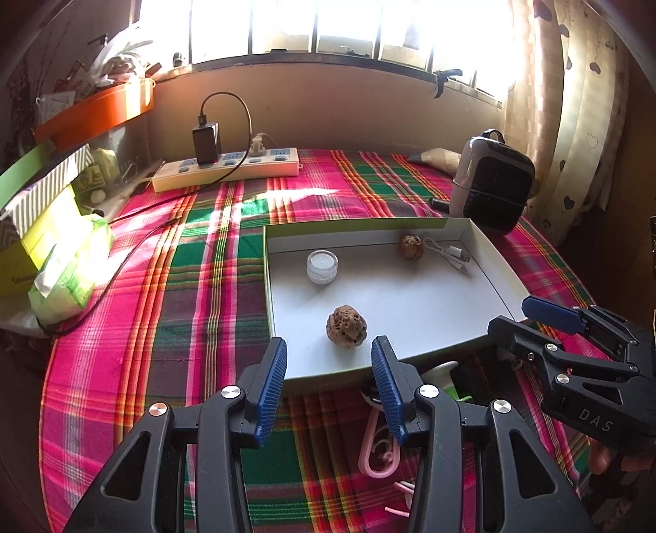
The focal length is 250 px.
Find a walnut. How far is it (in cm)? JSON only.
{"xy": [345, 326], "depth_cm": 16.7}
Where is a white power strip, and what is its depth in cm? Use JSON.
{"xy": [281, 161], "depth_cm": 36.4}
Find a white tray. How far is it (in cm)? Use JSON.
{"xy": [431, 308], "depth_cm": 21.7}
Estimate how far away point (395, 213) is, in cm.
32.6
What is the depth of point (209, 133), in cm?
31.8
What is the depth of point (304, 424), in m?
0.145
